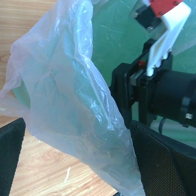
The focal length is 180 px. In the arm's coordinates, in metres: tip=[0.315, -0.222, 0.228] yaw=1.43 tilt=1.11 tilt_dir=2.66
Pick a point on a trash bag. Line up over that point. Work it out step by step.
Trash bag: at (64, 94)
Going straight down, the gripper lands at: (76, 121)
Gap right in the picture ~ -0.011 m
Gap up in the picture ~ 0.023 m
Picture right, in the arm's axes = (cos(yaw), sin(yaw)) = (cos(1.43), sin(1.43)) = (0.140, 0.990)
Picture up, in the arm's axes = (-sin(yaw), cos(yaw)) = (-0.990, 0.140)
Move = gap right * picture right + gap up * picture up = -0.011 * (0.140, 0.990) + 0.023 * (-0.990, 0.140) = (-0.024, -0.008) m
Goal = tip + move = (0.315, -0.222) + (-0.024, -0.008) = (0.291, -0.230) m
Length of the move = sqrt((-0.024)**2 + (-0.008)**2) = 0.025 m
Lined up to begin with (within 0.02 m)? 0.025 >= 0.02, so no
